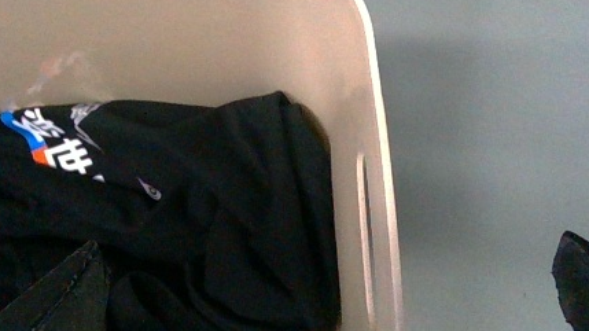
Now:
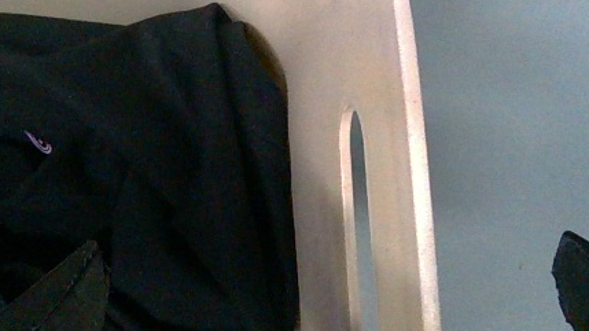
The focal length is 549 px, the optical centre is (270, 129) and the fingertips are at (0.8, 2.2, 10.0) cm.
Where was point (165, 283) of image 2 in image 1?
[244, 288]
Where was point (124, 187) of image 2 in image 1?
[216, 220]
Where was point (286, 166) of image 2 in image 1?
[330, 202]
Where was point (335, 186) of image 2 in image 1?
[357, 216]
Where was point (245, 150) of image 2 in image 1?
[301, 192]
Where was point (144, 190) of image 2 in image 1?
[231, 221]
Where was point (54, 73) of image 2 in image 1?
[170, 140]
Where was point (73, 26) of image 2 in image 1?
[181, 108]
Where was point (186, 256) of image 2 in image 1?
[259, 267]
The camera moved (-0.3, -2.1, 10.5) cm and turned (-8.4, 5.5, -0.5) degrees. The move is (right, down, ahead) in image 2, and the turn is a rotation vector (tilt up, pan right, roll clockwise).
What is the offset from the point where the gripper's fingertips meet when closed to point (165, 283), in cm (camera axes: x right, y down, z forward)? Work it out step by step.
In image 1: (244, 288)
Lens distortion: small
With the camera's turn undone = (244, 288) rotated by (8.4, -5.5, 0.5) degrees = (191, 204)
Parallax in y = 204 − 283 = -79 px
Pixels from centre = 204 − 129 = 75 px
Depth = (focal length × move down − pixels from centre × move ahead) ÷ parallax = (549 × (-2.1) − 75 × 10.5) ÷ (-79) = (-1152.9 − 787.5) ÷ (-79) = -1940.4 ÷ (-79) = 24.6 cm
Right of the camera = (x − centre x) × depth ÷ focal length = (165 − 270) × 24.6 ÷ 549 = -4.7 cm
Down from the camera = (y − centre y) × depth ÷ focal length = (283 − 129) × 24.6 ÷ 549 = 6.9 cm
Offset = (right, down, depth) − fingertips = (-4.7, 6.9, 24.6) − (0.8, 2.2, 10.0) = (-5.5, 4.7, 14.6) cm
Would closing now pinch that exact spot? no
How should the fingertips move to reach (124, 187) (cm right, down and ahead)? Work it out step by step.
In image 1: (216, 220)
Lens distortion: small
With the camera's turn undone = (216, 220) rotated by (8.4, -5.5, 0.5) degrees = (163, 139)
Parallax in y = 139 − 187 = -48 px
Pixels from centre = 139 − 129 = 10 px
Depth = (focal length × move down − pixels from centre × move ahead) ÷ parallax = (549 × (-2.1) − 10 × 10.5) ÷ (-48) = (-1152.9 − 105) ÷ (-48) = -1257.9 ÷ (-48) = 26.2 cm
Right of the camera = (x − centre x) × depth ÷ focal length = (124 − 270) × 26.2 ÷ 549 = -7.0 cm
Down from the camera = (y − centre y) × depth ÷ focal length = (187 − 129) × 26.2 ÷ 549 = 2.8 cm
Offset = (right, down, depth) − fingertips = (-7.0, 2.8, 26.2) − (0.8, 2.2, 10.0) = (-7.8, 0.6, 16.2) cm
Would closing now pinch that exact spot? no
